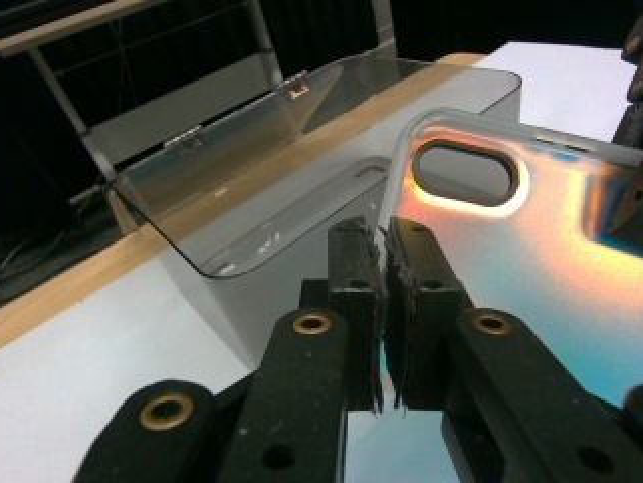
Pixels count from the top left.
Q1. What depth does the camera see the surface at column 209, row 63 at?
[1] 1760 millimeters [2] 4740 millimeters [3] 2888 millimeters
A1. [1] 1760 millimeters

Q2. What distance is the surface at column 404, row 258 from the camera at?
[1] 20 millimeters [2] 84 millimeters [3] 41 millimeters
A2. [2] 84 millimeters

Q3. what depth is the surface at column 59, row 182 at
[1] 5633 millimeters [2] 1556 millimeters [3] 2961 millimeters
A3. [2] 1556 millimeters

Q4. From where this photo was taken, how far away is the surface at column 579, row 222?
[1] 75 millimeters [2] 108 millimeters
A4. [2] 108 millimeters

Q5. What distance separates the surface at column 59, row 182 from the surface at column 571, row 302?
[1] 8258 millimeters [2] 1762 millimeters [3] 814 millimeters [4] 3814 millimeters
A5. [2] 1762 millimeters

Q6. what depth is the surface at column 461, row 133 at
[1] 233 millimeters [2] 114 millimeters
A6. [2] 114 millimeters

